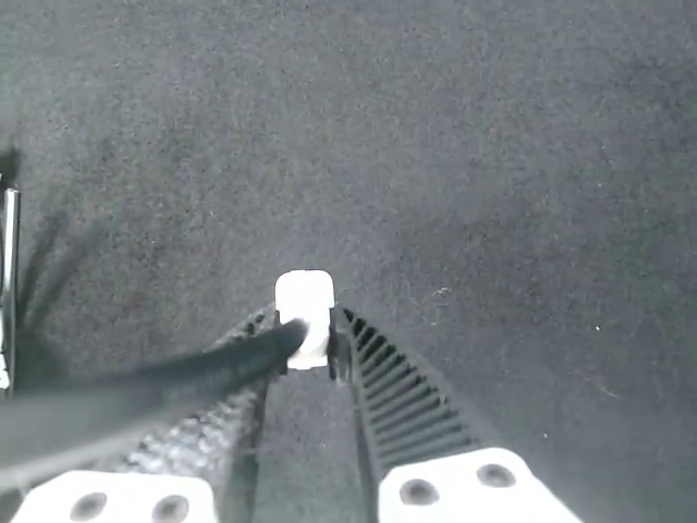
Operator: Which object, the surface at [573, 241] or the small white plug at [306, 306], has more distance to the camera?
Robot: surface at [573, 241]
Operator: What's the z-distance of the surface at [674, 106] from the camera in centimetres? Just the number.
Robot: 17.9
Operator: Next: depth of the surface at [303, 241] minus depth of the surface at [415, 434]. Give it in centimetres. Just the number.
Robot: 10.3
Operator: Can you tell how far the surface at [555, 134] is from the camera in centimetres? Just the number.
Robot: 18.3
Operator: Where along the depth axis is the surface at [396, 299], counting from the camera in centimetres? Just the number.
Robot: 18.2
Operator: Tell me how far into the scene the surface at [309, 135] sits, measured from the camera. Give it in centimetres. Just the number.
Robot: 19.6
